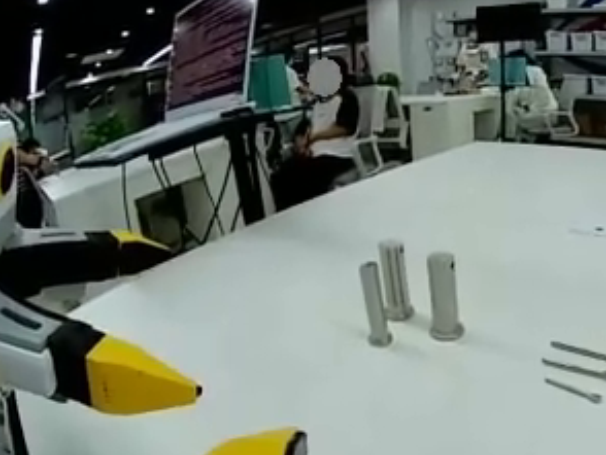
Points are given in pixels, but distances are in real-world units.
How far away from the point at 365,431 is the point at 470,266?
23.6cm

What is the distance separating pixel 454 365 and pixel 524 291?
123mm

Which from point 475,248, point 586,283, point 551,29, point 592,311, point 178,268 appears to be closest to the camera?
point 592,311

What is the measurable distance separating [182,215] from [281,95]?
1.034 m

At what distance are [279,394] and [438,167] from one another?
2.314ft

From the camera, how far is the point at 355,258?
1.616 feet

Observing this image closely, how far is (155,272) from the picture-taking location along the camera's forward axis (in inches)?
22.51

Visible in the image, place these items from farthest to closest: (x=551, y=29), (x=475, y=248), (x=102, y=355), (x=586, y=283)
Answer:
1. (x=551, y=29)
2. (x=475, y=248)
3. (x=586, y=283)
4. (x=102, y=355)

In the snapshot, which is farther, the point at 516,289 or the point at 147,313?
the point at 147,313

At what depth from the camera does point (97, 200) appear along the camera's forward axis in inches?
71.22

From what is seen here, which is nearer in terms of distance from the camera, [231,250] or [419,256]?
[419,256]

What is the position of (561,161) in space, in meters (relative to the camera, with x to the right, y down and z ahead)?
(0.539, -0.149, 0.801)

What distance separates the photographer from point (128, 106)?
17.351ft

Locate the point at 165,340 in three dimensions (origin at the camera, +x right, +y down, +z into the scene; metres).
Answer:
(-0.136, 0.101, 0.392)

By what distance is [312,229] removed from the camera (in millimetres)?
620

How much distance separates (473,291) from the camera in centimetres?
36.5

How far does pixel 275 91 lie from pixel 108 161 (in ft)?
4.678

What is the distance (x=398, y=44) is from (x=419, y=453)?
631.6 centimetres

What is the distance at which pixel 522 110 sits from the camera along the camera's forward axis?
363.3 cm

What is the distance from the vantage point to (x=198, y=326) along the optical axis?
40.6cm

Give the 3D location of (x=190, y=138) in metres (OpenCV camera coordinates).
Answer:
(-0.190, -0.138, 0.685)

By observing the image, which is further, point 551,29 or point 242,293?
point 551,29

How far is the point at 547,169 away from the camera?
0.744m
